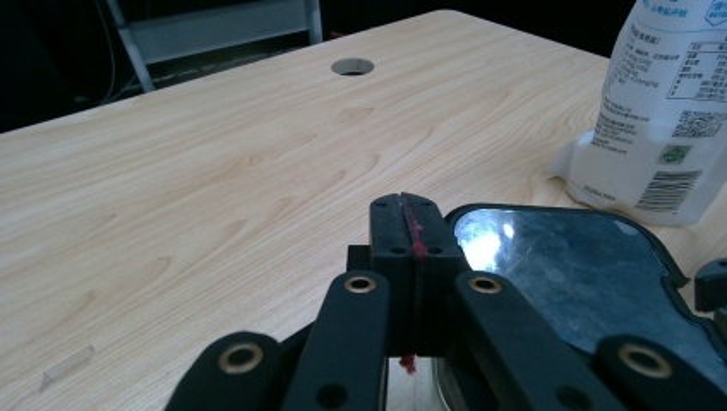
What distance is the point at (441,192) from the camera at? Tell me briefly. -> From where the picture was taken, the point at (441,192) is about 267 mm away.
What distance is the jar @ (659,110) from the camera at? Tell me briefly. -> From where the picture was taken, the jar @ (659,110) is about 190 mm away.
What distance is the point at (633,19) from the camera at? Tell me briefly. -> From where the picture was taken, the point at (633,19) is about 184 mm away.
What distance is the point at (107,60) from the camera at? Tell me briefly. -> From where the picture was taken, the point at (107,60) is about 1425 mm away.
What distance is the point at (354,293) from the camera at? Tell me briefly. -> From where the picture was taken, the point at (354,293) is about 69 mm away.
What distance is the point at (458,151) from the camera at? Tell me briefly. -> From where the picture was taken, the point at (458,151) is about 303 mm away.
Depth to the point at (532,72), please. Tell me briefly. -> The point at (532,72) sits 409 mm from the camera.
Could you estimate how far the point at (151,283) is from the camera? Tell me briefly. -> The point at (151,283) sits 213 mm from the camera.
